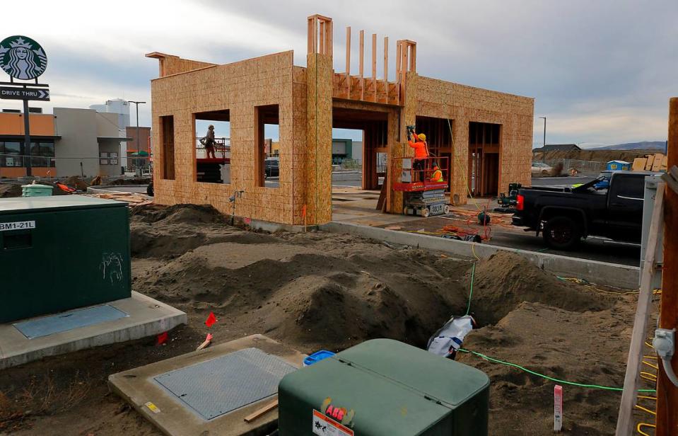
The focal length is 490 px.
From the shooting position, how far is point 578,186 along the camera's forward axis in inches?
512

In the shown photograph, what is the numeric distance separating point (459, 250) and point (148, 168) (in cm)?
4839

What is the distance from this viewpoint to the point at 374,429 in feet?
8.13

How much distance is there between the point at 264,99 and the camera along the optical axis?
51.5 ft

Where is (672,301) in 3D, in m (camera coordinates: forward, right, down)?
(3.07, 2.07, 0.52)

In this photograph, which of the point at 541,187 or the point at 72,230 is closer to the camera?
the point at 72,230

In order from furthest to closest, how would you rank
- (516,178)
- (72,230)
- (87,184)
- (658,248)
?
(87,184)
(516,178)
(72,230)
(658,248)

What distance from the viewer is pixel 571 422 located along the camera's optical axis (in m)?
4.31

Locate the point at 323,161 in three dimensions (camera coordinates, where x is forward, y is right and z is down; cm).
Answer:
(1550, -49, -178)

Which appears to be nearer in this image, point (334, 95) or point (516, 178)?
point (334, 95)

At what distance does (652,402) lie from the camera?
15.3ft

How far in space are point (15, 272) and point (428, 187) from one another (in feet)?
48.4

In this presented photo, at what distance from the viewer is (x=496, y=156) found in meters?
27.8

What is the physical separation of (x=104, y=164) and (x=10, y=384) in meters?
48.7

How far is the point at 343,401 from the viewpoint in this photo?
2688 mm

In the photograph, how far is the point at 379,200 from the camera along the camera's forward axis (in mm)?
20250

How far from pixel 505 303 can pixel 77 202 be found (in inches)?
270

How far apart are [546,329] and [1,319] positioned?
264 inches

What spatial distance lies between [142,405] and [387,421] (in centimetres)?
244

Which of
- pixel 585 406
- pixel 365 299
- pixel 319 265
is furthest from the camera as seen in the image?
pixel 319 265

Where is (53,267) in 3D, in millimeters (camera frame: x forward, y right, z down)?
(5586, -3228, 563)

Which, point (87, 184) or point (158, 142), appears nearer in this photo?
point (158, 142)

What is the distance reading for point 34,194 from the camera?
27.1ft
